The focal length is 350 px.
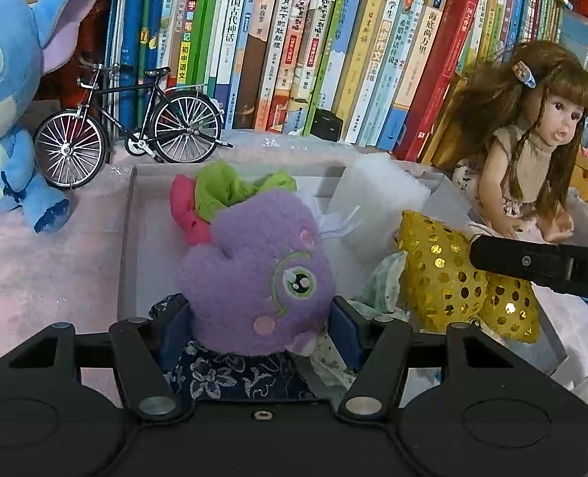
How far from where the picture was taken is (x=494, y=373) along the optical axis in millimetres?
67

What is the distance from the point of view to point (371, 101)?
1.260 ft

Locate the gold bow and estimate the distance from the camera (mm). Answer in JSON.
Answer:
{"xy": [444, 280], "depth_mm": 180}

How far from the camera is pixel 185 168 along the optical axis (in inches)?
10.11

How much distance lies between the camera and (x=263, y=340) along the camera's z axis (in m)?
0.138

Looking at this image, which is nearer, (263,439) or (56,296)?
(263,439)

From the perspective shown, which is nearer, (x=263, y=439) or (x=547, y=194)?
(x=263, y=439)

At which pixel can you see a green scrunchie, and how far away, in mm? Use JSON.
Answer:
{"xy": [227, 191], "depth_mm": 217}

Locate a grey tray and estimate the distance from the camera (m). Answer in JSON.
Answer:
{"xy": [133, 252], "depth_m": 0.206}

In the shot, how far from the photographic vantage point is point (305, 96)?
0.363 metres

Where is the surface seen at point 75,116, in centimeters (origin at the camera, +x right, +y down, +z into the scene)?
(-17.5, -9.8, 23.3)

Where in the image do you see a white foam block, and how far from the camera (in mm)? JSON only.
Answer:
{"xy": [383, 195], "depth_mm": 242}

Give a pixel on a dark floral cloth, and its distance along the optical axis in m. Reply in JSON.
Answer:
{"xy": [232, 374], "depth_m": 0.148}

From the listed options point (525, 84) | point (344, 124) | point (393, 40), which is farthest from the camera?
point (344, 124)

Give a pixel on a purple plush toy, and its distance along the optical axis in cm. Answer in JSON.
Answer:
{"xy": [256, 280], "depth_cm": 14.2}

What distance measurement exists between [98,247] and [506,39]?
1.723ft

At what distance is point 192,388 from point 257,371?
3.0 cm

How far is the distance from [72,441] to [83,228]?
215mm

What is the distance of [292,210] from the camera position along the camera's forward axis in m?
0.168

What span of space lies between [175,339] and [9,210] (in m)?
0.210

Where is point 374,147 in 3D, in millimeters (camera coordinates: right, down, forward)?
(104, -114, 429)

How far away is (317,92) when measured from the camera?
1.195 feet

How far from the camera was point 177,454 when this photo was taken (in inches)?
1.87
